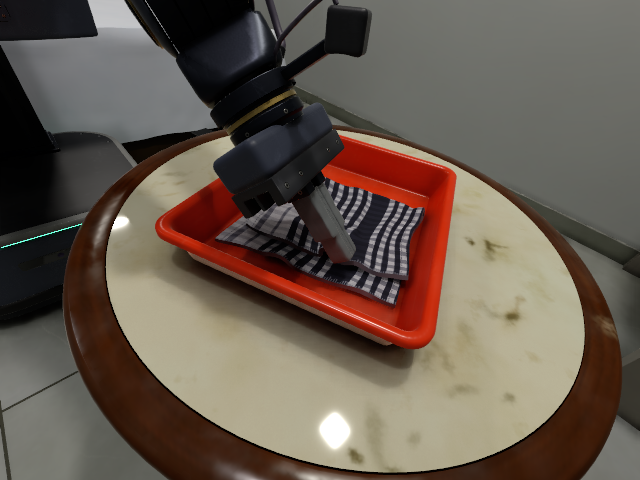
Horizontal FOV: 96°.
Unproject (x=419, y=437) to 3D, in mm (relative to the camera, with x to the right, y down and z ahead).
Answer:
(70, 138, 201)

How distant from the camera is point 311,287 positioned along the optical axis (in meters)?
0.28

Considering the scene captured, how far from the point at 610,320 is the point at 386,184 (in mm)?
304

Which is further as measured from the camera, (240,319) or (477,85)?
(477,85)

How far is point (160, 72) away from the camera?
3.465ft

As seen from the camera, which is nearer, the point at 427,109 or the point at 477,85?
the point at 477,85

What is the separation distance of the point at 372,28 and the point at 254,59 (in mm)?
1757

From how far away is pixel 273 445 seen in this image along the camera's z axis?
187 millimetres

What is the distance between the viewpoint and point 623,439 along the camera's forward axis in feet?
2.20

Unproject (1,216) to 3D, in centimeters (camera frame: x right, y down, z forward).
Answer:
(-66.8, -4.9, 60.2)

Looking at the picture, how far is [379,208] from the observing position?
38.6 centimetres

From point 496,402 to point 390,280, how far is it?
0.13 meters

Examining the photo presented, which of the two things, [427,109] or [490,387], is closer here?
[490,387]

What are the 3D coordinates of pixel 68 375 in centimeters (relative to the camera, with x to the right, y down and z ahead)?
(-54.7, 29.5, 62.5)

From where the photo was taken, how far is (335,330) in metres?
0.25

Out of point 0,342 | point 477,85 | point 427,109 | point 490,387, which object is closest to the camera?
point 490,387

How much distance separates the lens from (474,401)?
0.735ft

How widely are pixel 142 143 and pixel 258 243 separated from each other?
1.15 metres

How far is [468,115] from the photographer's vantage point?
1.39 meters

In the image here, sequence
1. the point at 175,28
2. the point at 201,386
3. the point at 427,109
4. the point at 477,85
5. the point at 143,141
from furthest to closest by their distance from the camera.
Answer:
the point at 427,109 → the point at 477,85 → the point at 143,141 → the point at 201,386 → the point at 175,28

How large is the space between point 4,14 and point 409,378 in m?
0.77

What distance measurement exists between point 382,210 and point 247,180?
22.9 cm

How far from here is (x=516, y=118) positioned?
1.25 m
